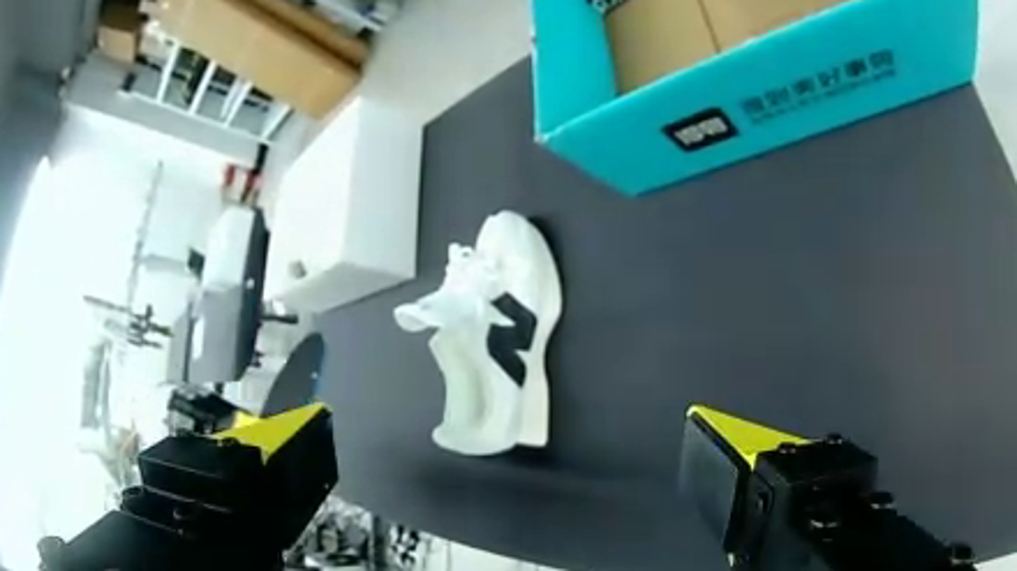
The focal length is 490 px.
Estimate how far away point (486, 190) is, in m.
0.717
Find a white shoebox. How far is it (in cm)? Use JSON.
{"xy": [352, 193], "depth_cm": 73.9}
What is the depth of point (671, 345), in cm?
45.1
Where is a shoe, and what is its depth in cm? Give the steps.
Position in the image: (491, 320)
Edge pixels: (462, 245), (523, 444)
Size in the image = √((523 - 462)² + (444 - 245)²) = 208 px
Actual size ≈ 24.2 cm
Depth = focal length · actual size / size in the image = 490 · 24.2 / 208 = 57.0 cm
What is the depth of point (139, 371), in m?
3.272
